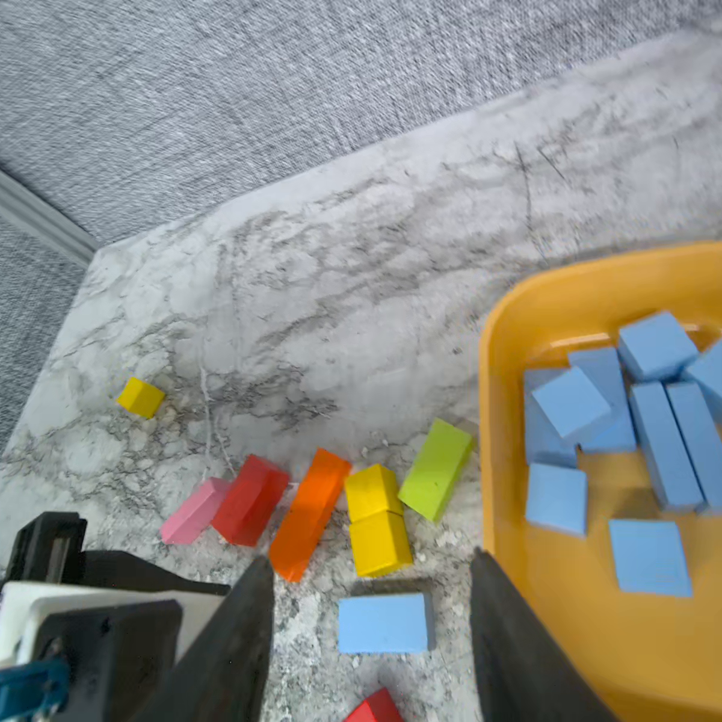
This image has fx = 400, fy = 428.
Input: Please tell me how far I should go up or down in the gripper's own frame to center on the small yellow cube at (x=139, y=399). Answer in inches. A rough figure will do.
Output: You'd move 6 inches down.
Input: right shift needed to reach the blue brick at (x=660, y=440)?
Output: yes
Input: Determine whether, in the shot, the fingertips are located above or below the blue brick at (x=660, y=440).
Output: The fingertips appear below the blue brick at (x=660, y=440) in the shot.
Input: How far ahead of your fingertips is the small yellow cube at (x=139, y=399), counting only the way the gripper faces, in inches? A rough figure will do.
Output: 13 inches from the fingertips.
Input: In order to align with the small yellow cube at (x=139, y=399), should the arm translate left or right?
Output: For the small yellow cube at (x=139, y=399), it's left.
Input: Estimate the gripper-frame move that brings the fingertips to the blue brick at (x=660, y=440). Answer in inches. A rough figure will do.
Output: Shift 6 inches right, 2 inches down and 4 inches forward.
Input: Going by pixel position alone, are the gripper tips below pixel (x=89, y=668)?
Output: No.
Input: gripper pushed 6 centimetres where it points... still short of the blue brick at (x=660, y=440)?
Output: yes
